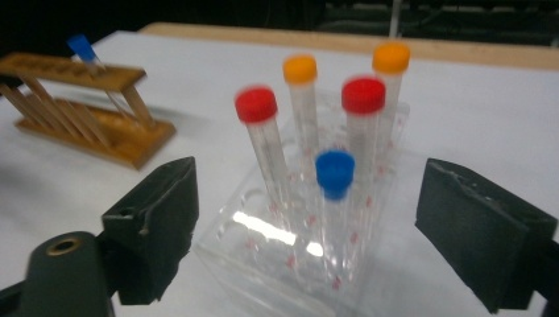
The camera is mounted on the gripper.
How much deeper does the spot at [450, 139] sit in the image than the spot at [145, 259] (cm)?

~20.9 cm

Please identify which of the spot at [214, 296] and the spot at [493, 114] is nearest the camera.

The spot at [214, 296]

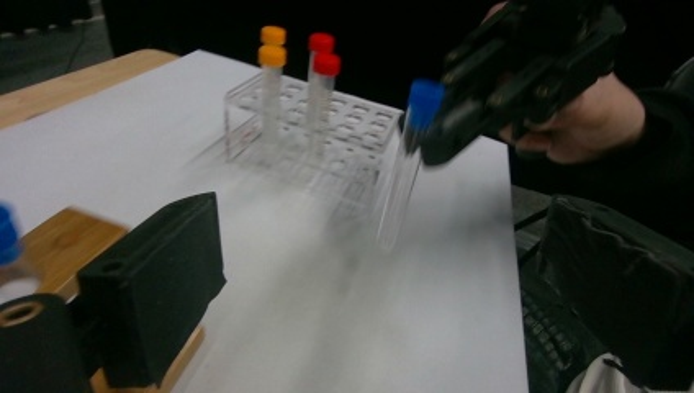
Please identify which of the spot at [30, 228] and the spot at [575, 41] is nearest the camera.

The spot at [575, 41]

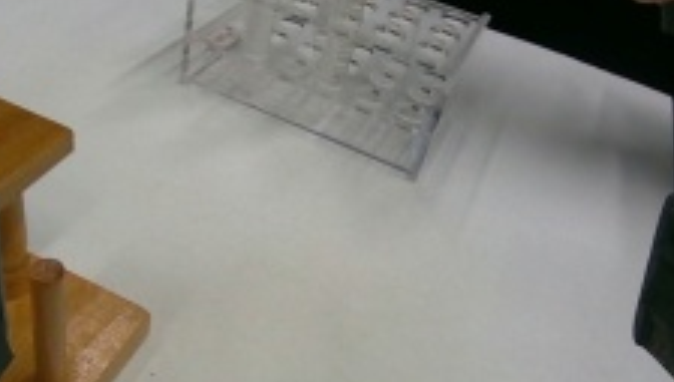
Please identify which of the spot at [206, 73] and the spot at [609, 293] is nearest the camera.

The spot at [609, 293]

